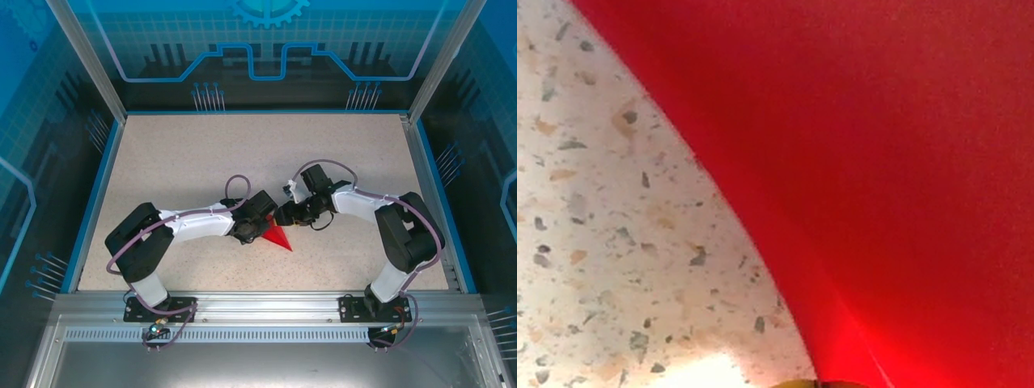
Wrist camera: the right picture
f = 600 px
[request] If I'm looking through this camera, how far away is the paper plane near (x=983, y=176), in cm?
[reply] 10.4
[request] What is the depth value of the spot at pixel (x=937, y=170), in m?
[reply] 0.102
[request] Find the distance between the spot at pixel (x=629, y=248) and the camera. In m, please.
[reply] 0.100
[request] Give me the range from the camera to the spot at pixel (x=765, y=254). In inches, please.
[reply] 4.1
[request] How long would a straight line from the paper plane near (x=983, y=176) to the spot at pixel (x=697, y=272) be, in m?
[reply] 0.052
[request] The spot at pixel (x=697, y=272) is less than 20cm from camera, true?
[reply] yes
